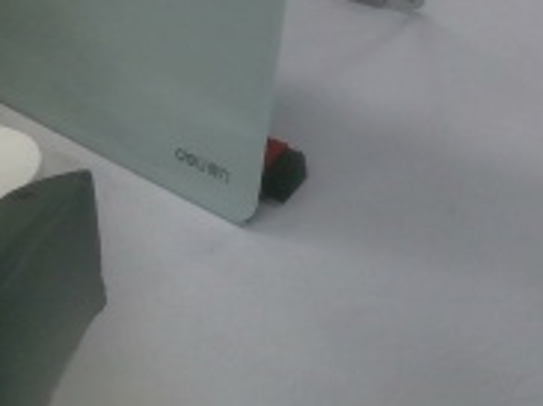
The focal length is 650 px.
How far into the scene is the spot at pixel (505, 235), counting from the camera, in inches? 7.4in.
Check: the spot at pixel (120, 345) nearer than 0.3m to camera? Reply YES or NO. YES.
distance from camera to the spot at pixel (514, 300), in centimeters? 17.2cm.
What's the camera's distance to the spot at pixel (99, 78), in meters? 0.219m.
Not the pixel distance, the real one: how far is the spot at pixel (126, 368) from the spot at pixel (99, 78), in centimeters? 9.9cm.
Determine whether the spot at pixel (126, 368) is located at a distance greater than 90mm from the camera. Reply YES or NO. YES.
